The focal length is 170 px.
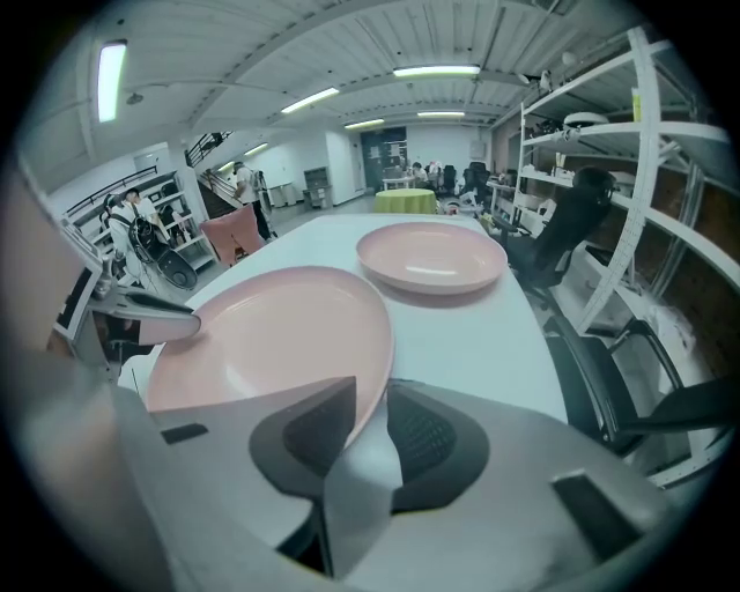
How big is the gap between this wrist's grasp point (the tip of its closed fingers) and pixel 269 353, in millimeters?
92

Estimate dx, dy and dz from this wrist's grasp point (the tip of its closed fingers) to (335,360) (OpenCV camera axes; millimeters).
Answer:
(-21, 3, 29)

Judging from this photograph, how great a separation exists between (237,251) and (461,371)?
8.113 ft

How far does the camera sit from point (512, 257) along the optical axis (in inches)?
40.05

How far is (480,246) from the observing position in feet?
0.98

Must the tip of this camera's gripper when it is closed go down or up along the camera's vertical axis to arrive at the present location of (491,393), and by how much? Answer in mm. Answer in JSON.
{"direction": "down", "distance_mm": 37}

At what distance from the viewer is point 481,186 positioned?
2.97 metres

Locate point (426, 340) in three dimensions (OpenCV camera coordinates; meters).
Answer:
(0.059, 0.052, 0.178)

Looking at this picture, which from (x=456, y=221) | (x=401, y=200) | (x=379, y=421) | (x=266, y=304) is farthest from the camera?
(x=401, y=200)

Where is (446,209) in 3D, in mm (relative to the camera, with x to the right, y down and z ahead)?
(1244, -1332, 2559)

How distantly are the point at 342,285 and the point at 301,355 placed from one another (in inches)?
3.20

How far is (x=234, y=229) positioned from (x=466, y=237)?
227.3 centimetres

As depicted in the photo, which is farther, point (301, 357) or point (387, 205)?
point (387, 205)

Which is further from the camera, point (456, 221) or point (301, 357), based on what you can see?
point (456, 221)

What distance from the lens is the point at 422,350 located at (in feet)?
0.55

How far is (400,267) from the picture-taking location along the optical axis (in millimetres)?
299

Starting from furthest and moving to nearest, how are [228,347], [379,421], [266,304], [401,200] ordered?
1. [401,200]
2. [266,304]
3. [228,347]
4. [379,421]

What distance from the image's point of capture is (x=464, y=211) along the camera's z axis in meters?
1.93

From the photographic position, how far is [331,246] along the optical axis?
410 millimetres

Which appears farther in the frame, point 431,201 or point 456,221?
point 431,201

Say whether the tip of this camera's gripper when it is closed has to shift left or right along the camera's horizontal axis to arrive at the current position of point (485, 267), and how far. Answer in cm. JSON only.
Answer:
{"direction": "right", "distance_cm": 20.2}

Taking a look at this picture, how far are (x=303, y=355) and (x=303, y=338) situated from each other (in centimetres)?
1.7

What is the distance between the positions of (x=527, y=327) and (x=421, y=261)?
20.0cm

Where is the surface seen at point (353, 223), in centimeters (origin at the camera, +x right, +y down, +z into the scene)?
(-5.7, -22.5, 55.5)

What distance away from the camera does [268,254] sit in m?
0.42

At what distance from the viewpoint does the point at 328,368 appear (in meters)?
0.13

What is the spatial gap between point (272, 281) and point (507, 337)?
0.28 meters
